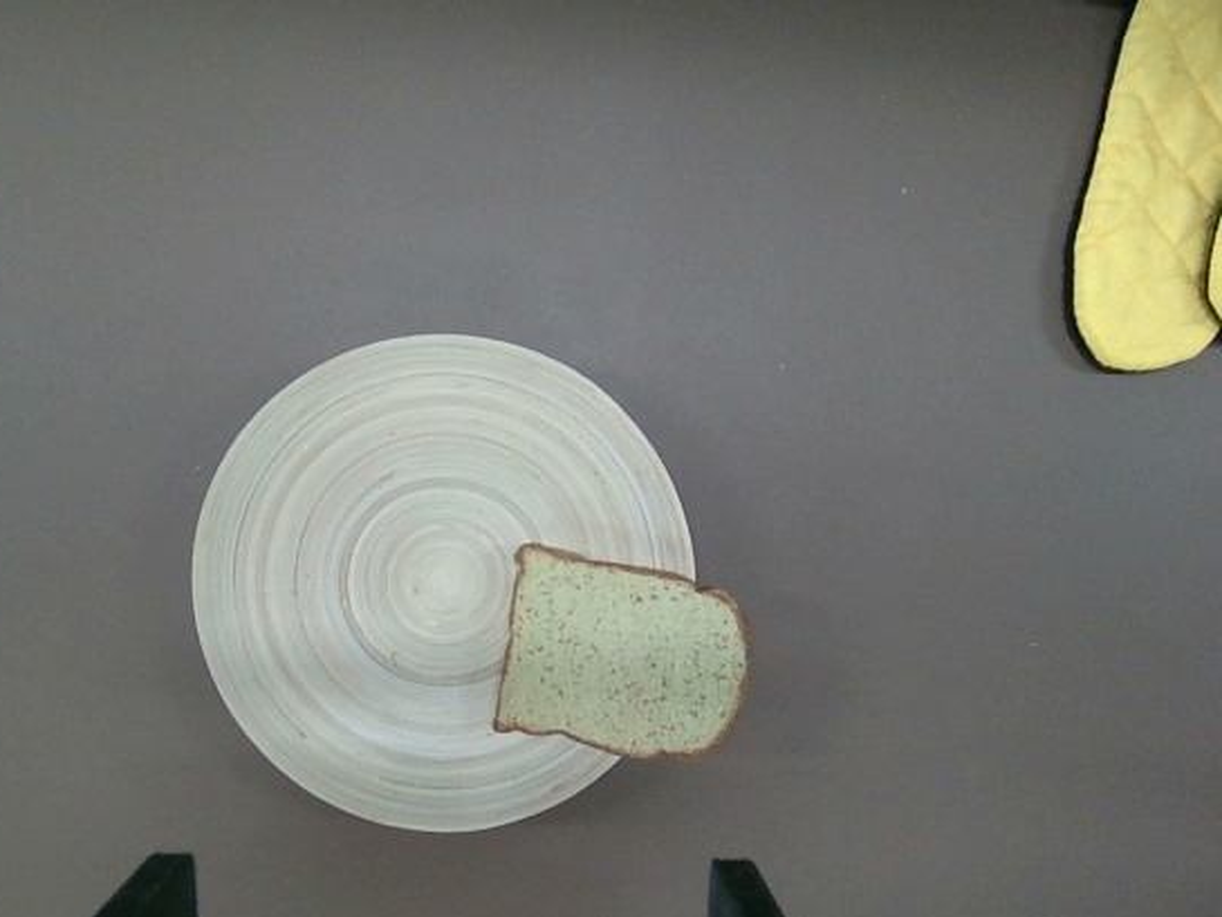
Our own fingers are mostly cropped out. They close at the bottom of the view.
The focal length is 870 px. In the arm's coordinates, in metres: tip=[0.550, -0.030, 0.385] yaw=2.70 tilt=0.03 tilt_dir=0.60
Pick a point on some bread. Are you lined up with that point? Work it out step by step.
Bread: at (624, 653)
Where the gripper would land: (506, 575)
Offset right in the picture ≈ 0.069 m
Offset up in the picture ≈ -0.040 m
Picture right, in the arm's axes = (cos(yaw), sin(yaw)) = (cos(2.70), sin(2.70)) = (-0.904, 0.427)
Picture up, in the arm's axes = (-sin(yaw), cos(yaw)) = (-0.427, -0.904)
Move = offset right × picture right + offset up × picture up = 0.069 × (-0.904, 0.427) + (-0.040) × (-0.427, -0.904) = (-0.045, 0.066) m
New position = tip + move = (0.550, -0.030) + (-0.045, 0.066) = (0.505, 0.036) m
Distance to move = √((-0.045)² + 0.066²) = 0.080 m
Lined up (within 0.02 m)? 0.080 ≥ 0.02, so no
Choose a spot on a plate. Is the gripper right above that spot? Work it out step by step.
Plate: at (371, 584)
Where the gripper would land: (506, 575)
Offset right in the picture ≈ -0.086 m
Offset up in the picture ≈ -0.004 m
Picture right, in the arm's axes = (cos(yaw), sin(yaw)) = (cos(2.70), sin(2.70)) = (-0.904, 0.427)
Picture up, in the arm's axes = (-sin(yaw), cos(yaw)) = (-0.427, -0.904)
Move = offset right × picture right + offset up × picture up = -0.086 × (-0.904, 0.427) + (-0.004) × (-0.427, -0.904) = (0.079, -0.033) m
New position = tip + move = (0.550, -0.030) + (0.079, -0.033) = (0.629, -0.063) m
Distance to move = √(0.079² + (-0.033)²) = 0.086 m
Lined up (within 0.02 m)? 0.086 ≥ 0.02, so no
